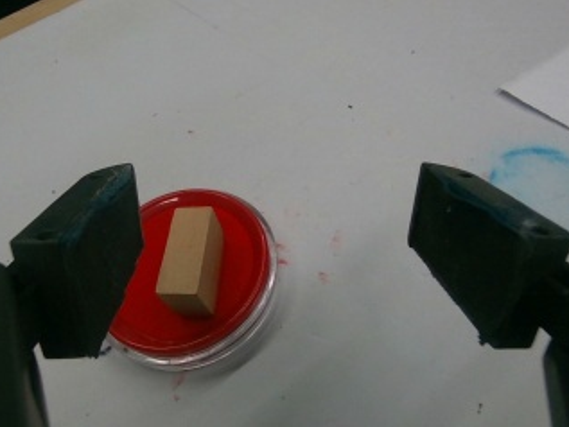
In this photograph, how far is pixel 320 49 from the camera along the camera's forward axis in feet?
0.829

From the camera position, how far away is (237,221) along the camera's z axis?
16.8 centimetres

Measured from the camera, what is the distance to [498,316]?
0.273 ft

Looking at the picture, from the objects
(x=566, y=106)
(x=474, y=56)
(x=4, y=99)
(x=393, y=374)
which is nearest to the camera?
(x=393, y=374)

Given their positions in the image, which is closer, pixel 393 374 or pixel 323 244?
pixel 393 374

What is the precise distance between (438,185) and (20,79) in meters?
0.312

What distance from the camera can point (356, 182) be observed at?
190 millimetres

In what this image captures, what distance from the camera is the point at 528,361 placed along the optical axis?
139mm

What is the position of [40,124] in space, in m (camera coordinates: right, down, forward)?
(-0.161, -0.059, 0.244)

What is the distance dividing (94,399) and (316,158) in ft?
0.477

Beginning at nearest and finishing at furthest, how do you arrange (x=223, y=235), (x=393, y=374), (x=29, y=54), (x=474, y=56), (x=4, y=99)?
(x=393, y=374) → (x=223, y=235) → (x=474, y=56) → (x=4, y=99) → (x=29, y=54)

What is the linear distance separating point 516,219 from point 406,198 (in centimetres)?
10.2

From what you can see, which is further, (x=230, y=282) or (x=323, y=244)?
(x=323, y=244)

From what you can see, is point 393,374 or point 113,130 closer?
point 393,374

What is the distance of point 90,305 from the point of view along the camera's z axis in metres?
0.076

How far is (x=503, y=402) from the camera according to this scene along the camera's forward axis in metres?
0.132

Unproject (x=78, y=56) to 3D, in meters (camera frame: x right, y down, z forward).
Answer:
(-0.159, -0.121, 0.286)

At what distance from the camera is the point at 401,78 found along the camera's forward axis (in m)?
0.227

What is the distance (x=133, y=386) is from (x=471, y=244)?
12.8 cm

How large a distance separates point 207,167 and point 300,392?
4.71 inches

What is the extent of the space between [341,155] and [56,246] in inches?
6.08

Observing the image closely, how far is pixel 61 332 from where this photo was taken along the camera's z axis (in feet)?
0.240

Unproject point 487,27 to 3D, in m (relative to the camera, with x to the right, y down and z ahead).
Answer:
(0.123, -0.113, 0.244)
